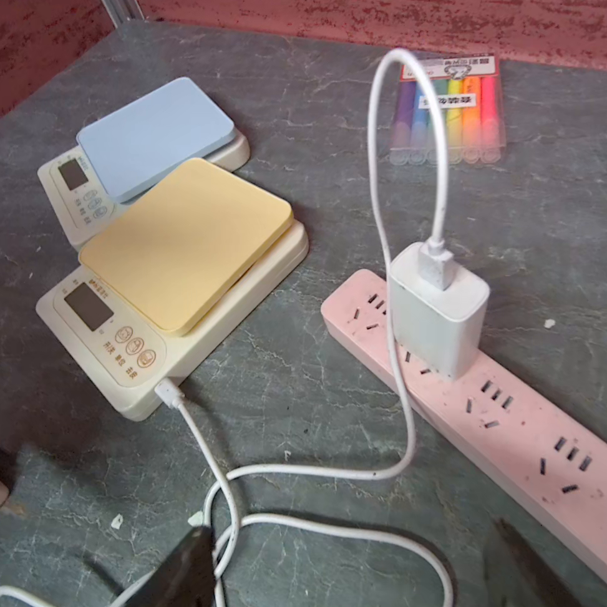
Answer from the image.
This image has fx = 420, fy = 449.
**With the picture turned half a revolution, where would the pink power strip @ (561, 437) lie relative to the gripper, left or right?**
Left

**If a tracker's offset is estimated x minus true x (rightward positive), and it put the estimate on the white charger @ (439, 315) when the truth was the pink power strip @ (561, 437), is the offset positive or negative?**
Negative

**Swinging the camera right or left would put the white charger @ (439, 315) closer to the centre of view. Which is it?**
Right

